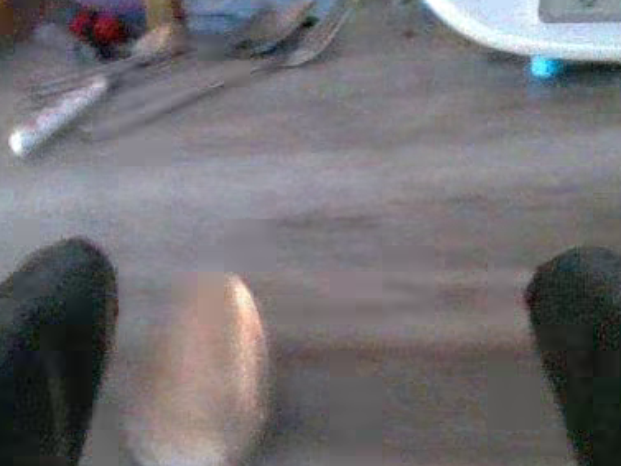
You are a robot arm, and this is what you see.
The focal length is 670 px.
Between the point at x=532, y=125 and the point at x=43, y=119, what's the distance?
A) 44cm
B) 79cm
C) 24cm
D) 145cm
C
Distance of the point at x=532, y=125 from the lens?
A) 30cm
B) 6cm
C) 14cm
A
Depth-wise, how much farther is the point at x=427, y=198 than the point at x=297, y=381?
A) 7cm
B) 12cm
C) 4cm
A
